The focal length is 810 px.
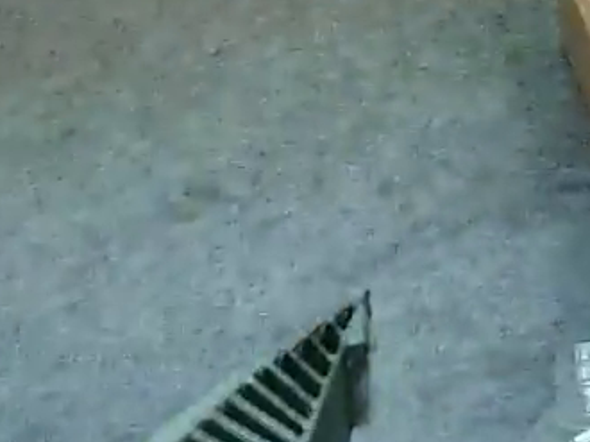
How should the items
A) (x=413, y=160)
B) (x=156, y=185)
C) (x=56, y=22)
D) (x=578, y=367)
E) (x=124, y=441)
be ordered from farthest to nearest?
(x=56, y=22) > (x=156, y=185) > (x=413, y=160) > (x=124, y=441) > (x=578, y=367)

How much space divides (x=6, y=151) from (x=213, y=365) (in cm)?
14.1

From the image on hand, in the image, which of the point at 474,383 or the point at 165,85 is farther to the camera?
the point at 165,85

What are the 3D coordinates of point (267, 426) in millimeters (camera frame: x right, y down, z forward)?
(-3, 26, 104)

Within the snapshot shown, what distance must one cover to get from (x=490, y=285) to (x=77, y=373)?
13.8cm

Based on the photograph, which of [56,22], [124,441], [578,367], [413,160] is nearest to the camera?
[578,367]

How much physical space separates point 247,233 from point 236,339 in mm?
41

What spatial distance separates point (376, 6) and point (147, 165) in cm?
11.8

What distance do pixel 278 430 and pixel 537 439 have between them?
145mm

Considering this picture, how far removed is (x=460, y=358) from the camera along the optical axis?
9.64 inches

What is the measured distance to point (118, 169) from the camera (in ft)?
1.06

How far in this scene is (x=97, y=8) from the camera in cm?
38.5

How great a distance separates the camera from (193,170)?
31.5cm

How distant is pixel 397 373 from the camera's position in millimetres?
247

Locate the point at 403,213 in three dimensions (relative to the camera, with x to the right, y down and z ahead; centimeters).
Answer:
(3.8, -0.2, 28.0)

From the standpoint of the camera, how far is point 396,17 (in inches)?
13.30

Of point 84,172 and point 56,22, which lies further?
point 56,22

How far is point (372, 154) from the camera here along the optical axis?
29.9 cm

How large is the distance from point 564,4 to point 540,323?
0.12m

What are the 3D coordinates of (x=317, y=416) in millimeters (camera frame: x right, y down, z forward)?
(3, 26, 108)

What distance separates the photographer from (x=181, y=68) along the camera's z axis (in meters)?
0.35

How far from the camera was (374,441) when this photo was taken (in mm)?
238

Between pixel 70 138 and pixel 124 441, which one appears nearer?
pixel 124 441
